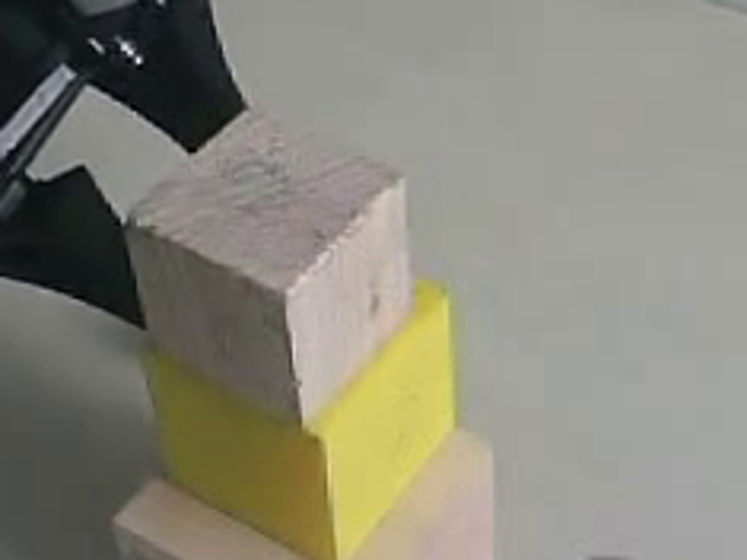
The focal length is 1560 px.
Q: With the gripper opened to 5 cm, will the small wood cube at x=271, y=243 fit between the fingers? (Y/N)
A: N
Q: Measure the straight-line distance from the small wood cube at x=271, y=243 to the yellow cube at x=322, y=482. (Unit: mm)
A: 72 mm
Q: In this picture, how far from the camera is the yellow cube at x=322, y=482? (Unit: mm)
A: 407 mm
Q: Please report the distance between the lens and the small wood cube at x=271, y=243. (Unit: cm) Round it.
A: 37 cm
